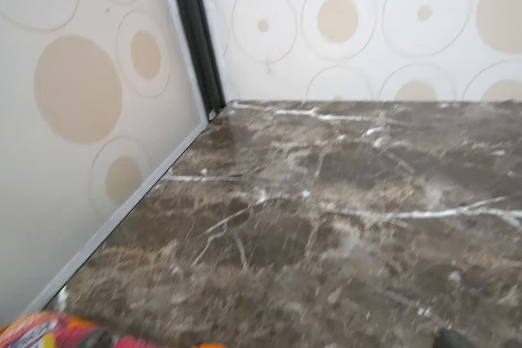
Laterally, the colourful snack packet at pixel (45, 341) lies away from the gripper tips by 0.136 m left.
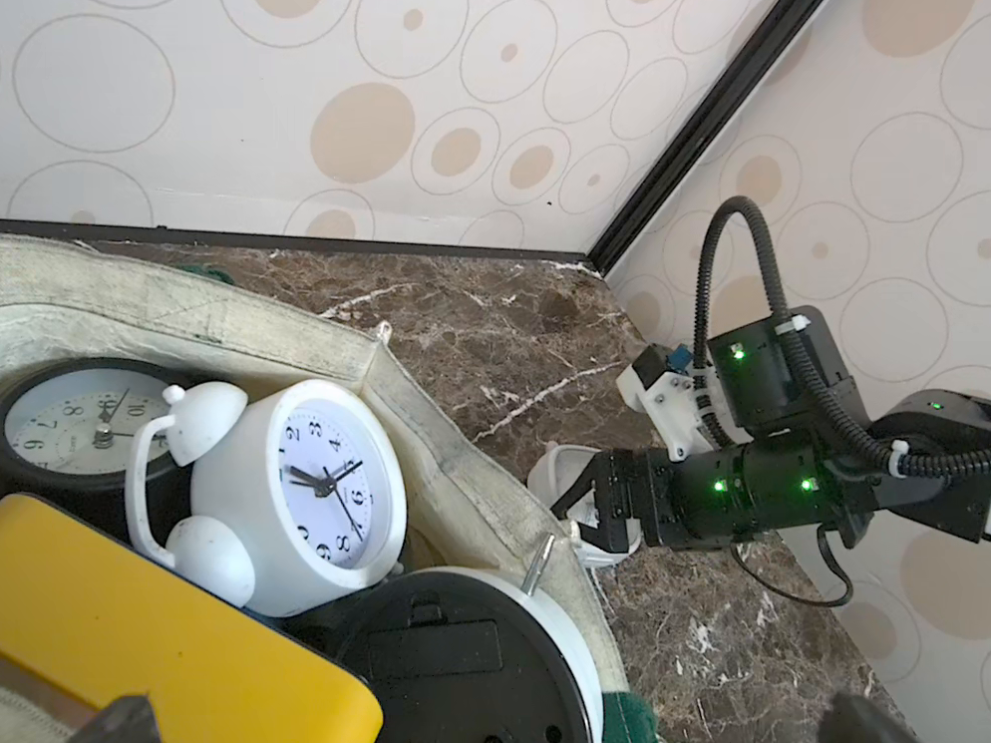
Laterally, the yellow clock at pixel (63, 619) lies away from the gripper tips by 0.123 m left.
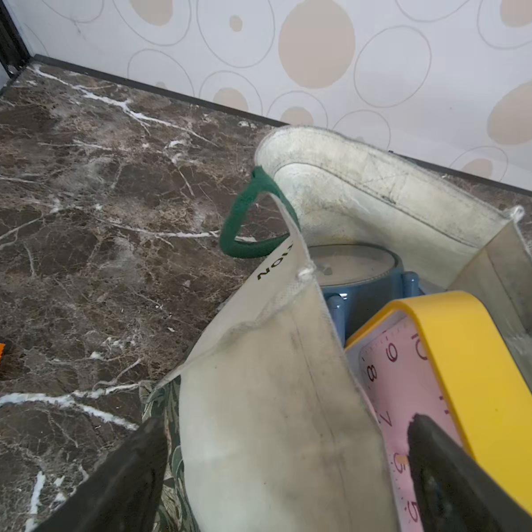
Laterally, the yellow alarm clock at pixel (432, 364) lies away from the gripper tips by 0.063 m right.
